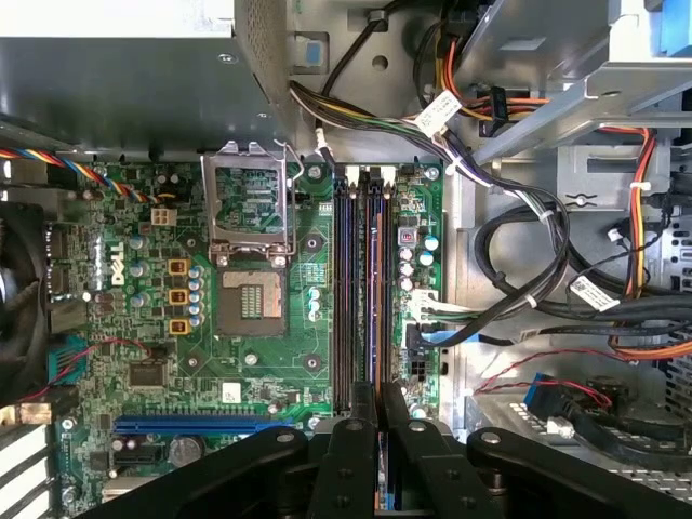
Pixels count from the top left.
> Which is farther from the spot the photo was taken from, point (194, 208) or point (491, 428)? Tell me briefly.
Point (194, 208) is farther.
> Would you say the processor socket located at (252, 293) lies more than 0.43 m from where the camera is?
nope
> Range to point (101, 309)? No need to be exact. Tell me briefly.
Depth: 0.27 m.
> Tell me the distance from the viewpoint to point (233, 176). No need to be exact. Tell me briefly.
0.26 m, roughly.
> Range to point (300, 43)? No need to be exact. Tell me briefly.
About 0.27 m from the camera.
> What distance separates the processor socket located at (252, 293) from point (160, 150)? No need to be exact. Tell me briefly.
My estimate is 0.11 m.
> Let me know the depth of point (160, 150). No need to be exact. Tell me briefly.
Roughly 0.27 m from the viewpoint.
> Camera distance of point (93, 331)? No need to be exact. Tell me briefly.
Roughly 0.27 m.
